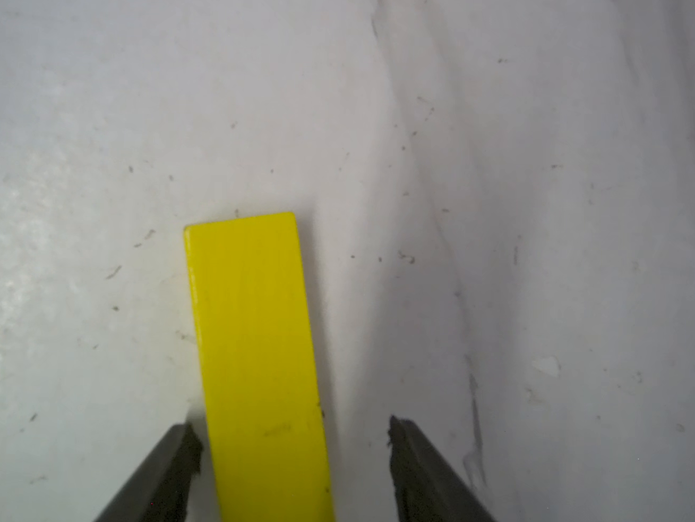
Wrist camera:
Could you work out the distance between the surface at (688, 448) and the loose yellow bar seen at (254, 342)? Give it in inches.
About 7.0 inches apart.
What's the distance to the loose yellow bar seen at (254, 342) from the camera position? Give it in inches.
3.5 inches.
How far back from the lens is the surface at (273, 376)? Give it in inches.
Maybe 3.6 inches.
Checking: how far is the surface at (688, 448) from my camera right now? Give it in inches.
6.5 inches.
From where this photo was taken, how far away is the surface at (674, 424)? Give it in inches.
6.4 inches.
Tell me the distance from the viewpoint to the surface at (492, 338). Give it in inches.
It's about 5.2 inches away.
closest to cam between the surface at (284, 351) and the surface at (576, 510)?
The surface at (284, 351) is the nearer one.
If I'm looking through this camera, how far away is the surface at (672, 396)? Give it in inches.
Depth: 6.4 inches.
